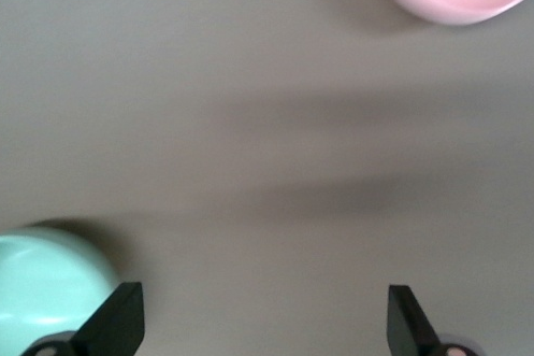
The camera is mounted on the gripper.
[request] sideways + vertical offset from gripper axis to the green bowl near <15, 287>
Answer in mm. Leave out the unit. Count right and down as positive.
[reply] (-220, 80)
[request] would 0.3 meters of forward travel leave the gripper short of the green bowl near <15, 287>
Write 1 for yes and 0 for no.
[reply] 0
